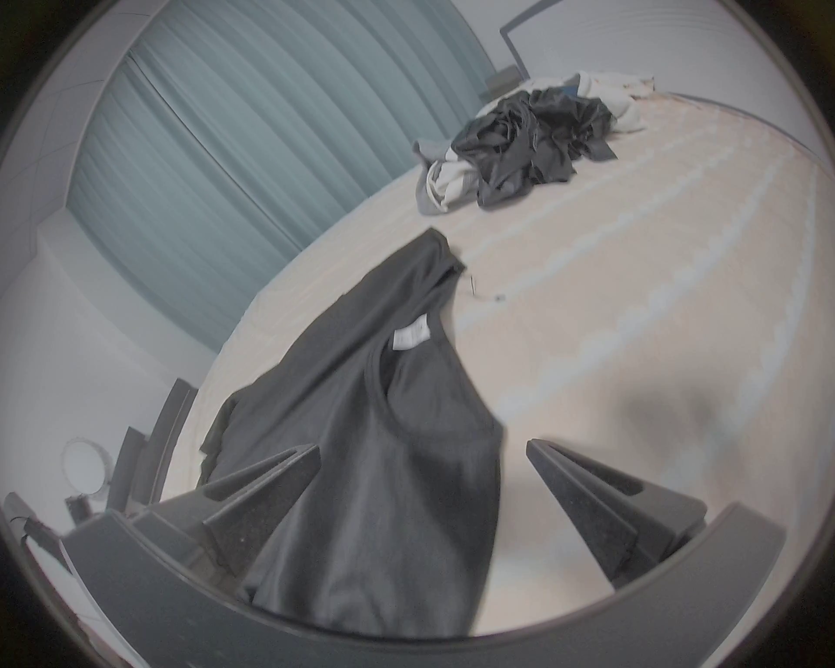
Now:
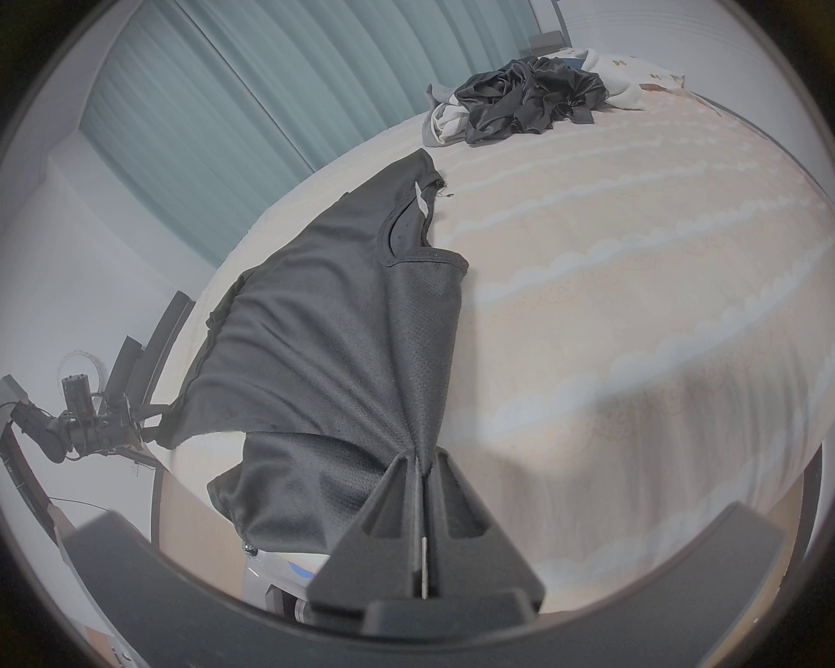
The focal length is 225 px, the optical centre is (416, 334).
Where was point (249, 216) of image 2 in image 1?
[242, 299]
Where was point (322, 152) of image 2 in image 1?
[305, 227]
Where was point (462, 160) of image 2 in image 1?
[488, 233]
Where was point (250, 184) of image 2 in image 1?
[238, 267]
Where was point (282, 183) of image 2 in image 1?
[270, 263]
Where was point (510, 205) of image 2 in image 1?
[610, 319]
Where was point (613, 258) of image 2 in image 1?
[757, 402]
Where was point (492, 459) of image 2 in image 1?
out of view
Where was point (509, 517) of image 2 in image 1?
out of view
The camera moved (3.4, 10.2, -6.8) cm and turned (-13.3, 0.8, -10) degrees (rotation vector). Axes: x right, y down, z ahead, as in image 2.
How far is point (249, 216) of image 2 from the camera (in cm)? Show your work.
Same point in image 1: (242, 299)
Lens distortion: too large to triangulate
Depth by eye ≈ 153.4 cm
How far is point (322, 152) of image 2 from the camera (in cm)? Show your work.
Same point in image 1: (305, 227)
Lens distortion: too large to triangulate
Depth by eye ≈ 120.0 cm
